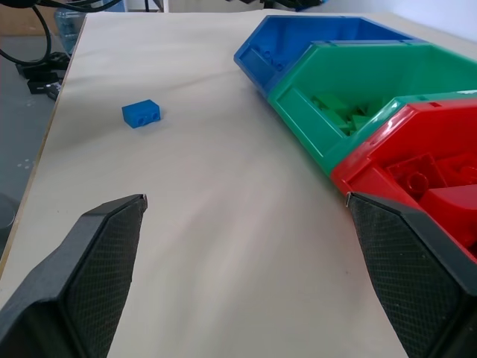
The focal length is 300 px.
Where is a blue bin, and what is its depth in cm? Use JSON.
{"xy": [280, 39], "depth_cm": 36.1}
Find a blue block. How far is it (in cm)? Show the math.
Position in the image: (138, 115)
Endpoints: (123, 118), (159, 109)
Size in the image = √((159 - 123)² + (118 - 109)²) = 37 px
True size ≈ 3.4 cm
Depth = focal length × true size / size in the image = 300 × 3.4 / 37 = 27.6 cm
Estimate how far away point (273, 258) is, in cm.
17.5
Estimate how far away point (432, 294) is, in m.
0.062
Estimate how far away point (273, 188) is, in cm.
22.1
